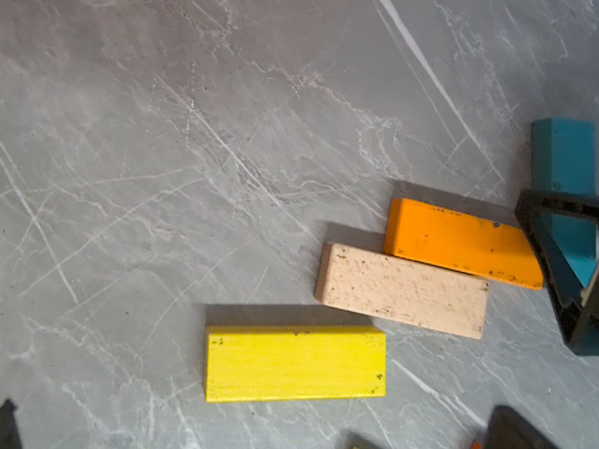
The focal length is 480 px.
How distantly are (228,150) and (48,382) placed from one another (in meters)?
0.131

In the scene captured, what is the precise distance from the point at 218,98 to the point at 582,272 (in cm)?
20.0

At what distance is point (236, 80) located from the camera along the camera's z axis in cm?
24.0

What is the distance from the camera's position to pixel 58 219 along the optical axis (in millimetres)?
218

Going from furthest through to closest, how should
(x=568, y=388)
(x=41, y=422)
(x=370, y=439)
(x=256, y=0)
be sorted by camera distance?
(x=568, y=388) > (x=370, y=439) > (x=256, y=0) > (x=41, y=422)

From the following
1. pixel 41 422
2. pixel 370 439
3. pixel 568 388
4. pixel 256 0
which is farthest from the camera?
pixel 568 388

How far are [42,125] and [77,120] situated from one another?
0.63 inches

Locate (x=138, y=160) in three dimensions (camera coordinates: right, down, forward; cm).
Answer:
(-8.0, -3.0, 22.7)

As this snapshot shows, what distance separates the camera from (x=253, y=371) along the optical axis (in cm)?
23.0

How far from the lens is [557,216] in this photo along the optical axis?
261 millimetres

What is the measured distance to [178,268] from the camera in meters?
0.234

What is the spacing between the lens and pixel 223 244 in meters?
0.240

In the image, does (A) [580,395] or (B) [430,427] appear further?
(A) [580,395]

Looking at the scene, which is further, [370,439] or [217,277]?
[370,439]

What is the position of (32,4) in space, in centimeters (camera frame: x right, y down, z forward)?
(-12.9, -9.9, 21.1)

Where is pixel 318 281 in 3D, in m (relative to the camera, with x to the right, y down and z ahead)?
(0.008, 0.025, 0.248)

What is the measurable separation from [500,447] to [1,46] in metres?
0.239

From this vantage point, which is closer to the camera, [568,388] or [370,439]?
[370,439]

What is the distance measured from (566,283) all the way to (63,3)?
0.272m

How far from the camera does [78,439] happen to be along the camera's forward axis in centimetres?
22.4

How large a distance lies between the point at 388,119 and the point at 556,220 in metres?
0.097

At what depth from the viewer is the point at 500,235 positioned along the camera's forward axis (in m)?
0.266

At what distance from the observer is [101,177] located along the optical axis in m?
0.222
